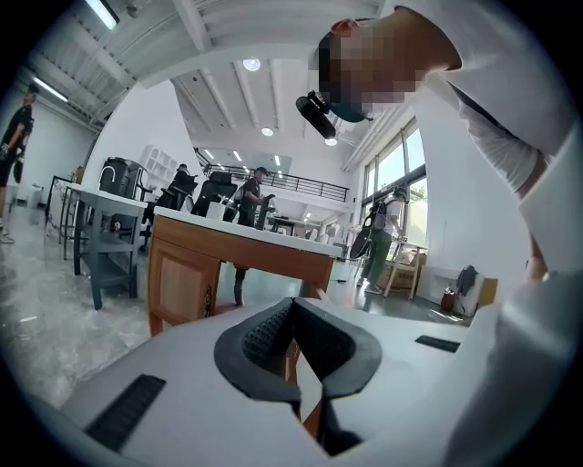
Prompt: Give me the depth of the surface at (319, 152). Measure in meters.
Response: 6.62

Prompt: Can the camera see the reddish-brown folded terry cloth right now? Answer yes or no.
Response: No

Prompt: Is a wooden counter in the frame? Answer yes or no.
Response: Yes

